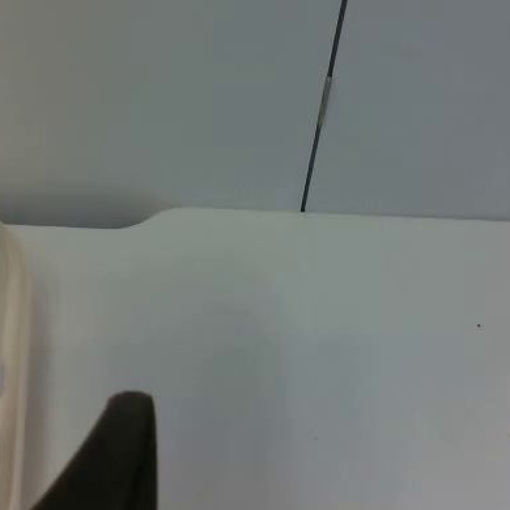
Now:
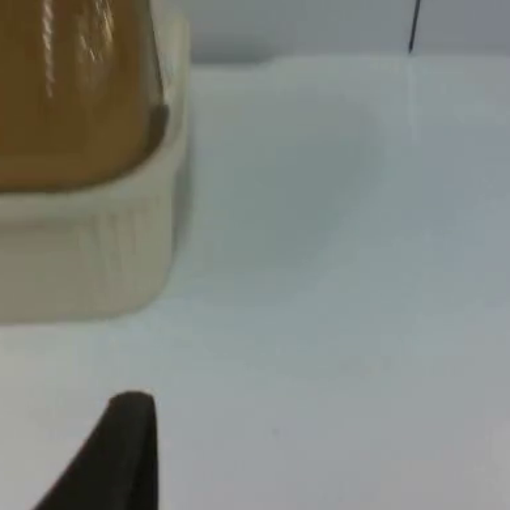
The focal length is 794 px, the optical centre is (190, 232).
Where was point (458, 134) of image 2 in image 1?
[356, 347]
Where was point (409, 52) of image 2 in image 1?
[301, 218]
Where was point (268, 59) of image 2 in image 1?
[142, 220]
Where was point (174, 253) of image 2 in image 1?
out of view
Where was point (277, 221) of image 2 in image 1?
hidden
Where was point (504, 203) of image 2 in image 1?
[409, 460]
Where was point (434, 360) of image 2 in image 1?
out of view
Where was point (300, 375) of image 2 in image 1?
out of view
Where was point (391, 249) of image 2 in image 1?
out of view
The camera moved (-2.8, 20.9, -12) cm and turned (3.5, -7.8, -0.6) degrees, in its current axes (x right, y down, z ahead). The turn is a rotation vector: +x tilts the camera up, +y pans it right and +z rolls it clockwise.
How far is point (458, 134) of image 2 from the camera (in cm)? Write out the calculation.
Match in image 1: (356, 347)
Lens distortion: small
Corrected for the turn = (356, 347) rotated by (-3.5, 7.8, 0.6) degrees = (474, 405)
Shift in y = 405 - 134 = 271 px
Pixels from centre = 405 - 232 = 173 px
Depth = (focal length * move down - pixels from centre * move ahead) / shift = (794 * 20.9 - 173 * (-12)) / 271 = (16594.6 - (-2076)) / 271 = 18670.6 / 271 = 68.9 cm
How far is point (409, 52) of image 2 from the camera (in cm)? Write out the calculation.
Match in image 1: (301, 218)
Lens distortion: small
Corrected for the turn = (301, 218) rotated by (-3.5, 7.8, 0.6) degrees = (414, 269)
Shift in y = 269 - 52 = 217 px
Pixels from centre = 269 - 232 = 37 px
Depth = (focal length * move down - pixels from centre * move ahead) / shift = (794 * 20.9 - 37 * (-12)) / 217 = (16594.6 - (-444)) / 217 = 17038.6 / 217 = 78.5 cm
